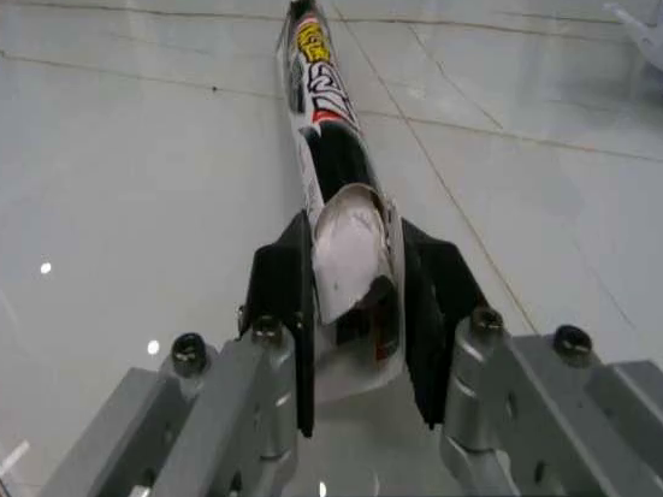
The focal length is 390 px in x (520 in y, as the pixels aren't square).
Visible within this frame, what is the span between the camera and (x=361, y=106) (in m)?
0.194

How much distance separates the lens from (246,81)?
215 millimetres

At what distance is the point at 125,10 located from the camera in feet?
1.004

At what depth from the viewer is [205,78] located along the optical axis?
0.714ft

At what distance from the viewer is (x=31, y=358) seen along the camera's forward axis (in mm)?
104

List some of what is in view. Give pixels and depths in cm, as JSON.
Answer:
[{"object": "wrapper", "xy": [329, 126], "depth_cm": 15.0}]

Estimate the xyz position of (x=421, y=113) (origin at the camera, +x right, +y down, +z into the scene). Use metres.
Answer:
(0.043, -0.049, 0.188)

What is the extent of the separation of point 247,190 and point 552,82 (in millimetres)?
164

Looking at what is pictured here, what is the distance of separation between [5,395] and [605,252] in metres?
0.181

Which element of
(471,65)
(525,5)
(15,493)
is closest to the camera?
(15,493)

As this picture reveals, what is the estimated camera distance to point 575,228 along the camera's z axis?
13.7cm

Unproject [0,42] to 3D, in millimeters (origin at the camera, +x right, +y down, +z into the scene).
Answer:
(-246, -115, 268)

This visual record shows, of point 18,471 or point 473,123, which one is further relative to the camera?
point 473,123

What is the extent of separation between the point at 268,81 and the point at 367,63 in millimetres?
58

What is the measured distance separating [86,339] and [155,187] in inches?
2.37

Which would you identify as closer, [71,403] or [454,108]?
[71,403]

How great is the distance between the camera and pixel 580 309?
0.379 ft

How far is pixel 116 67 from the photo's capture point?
0.757 ft
